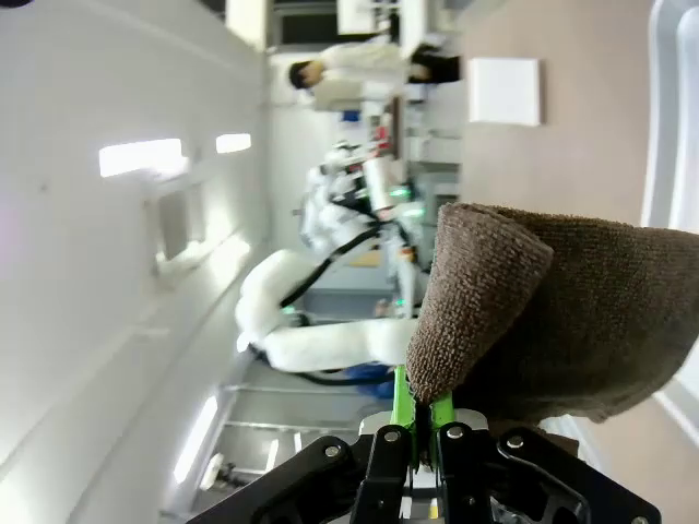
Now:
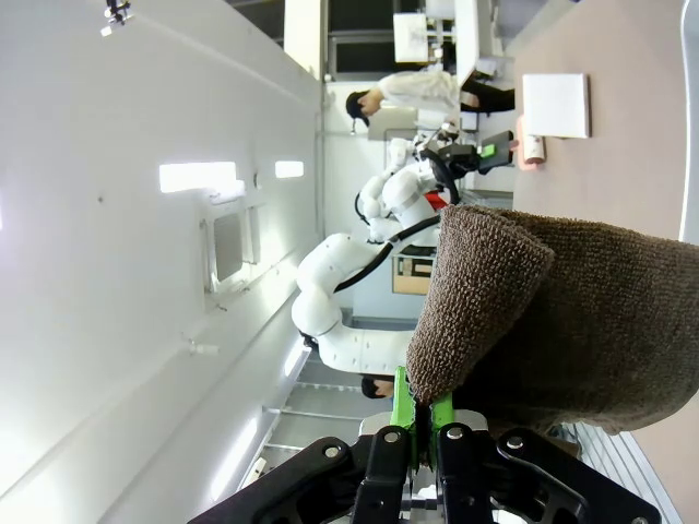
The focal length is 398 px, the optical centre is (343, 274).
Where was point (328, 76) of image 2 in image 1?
[272, 49]
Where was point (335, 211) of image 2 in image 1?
[282, 182]
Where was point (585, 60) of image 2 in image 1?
[540, 46]
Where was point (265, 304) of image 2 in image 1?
[216, 280]
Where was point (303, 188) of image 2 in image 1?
[248, 161]
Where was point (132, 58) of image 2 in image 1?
[72, 40]
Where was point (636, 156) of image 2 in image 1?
[591, 150]
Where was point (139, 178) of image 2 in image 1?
[81, 163]
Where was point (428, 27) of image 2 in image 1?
[374, 1]
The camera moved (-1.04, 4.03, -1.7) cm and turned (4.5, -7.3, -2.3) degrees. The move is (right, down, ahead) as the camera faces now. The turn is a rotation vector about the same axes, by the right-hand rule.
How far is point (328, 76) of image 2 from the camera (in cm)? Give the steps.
Same point in image 1: (272, 49)
Lens distortion: too large to triangulate
Estimated depth: about 562.1 cm
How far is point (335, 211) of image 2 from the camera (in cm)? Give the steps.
Same point in image 1: (282, 182)
Lens distortion: small
With the camera's turn undone = (282, 182) rotated by (-4.5, 7.3, 2.3) degrees = (337, 214)
Parallax in y = 214 - 211 = 3 px, too small to triangulate
Estimated depth: about 595.4 cm
